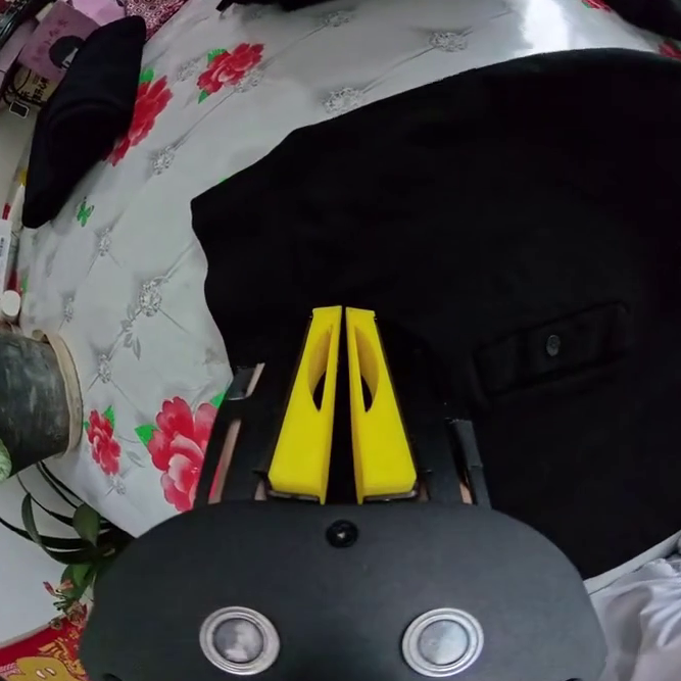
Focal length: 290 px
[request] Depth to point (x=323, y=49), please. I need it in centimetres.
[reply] 20.4 centimetres.
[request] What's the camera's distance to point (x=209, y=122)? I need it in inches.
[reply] 9.4 inches.
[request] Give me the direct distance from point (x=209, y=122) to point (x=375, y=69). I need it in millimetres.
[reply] 185 millimetres.
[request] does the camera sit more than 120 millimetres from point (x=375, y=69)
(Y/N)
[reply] Y.
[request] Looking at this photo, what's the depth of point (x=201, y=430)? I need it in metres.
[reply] 0.255 metres.
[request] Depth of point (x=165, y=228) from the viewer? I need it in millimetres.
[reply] 256 millimetres.
